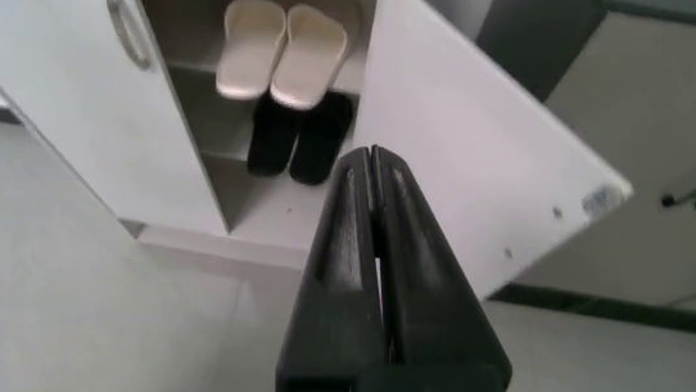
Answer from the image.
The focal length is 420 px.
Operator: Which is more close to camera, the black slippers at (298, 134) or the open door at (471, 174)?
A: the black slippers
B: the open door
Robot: B
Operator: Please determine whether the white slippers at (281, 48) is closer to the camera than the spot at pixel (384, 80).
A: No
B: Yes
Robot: A
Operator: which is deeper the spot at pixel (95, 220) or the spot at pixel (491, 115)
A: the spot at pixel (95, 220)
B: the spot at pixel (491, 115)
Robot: A
